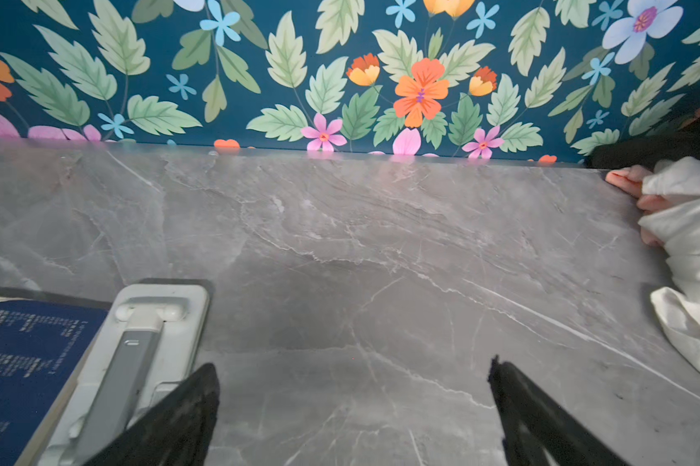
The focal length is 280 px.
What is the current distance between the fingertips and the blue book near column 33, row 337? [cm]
About 24.7 centimetres from the blue book near column 33, row 337.
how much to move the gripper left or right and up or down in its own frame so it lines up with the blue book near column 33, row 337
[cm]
Move 22.4 centimetres to the left and 6.6 centimetres down.
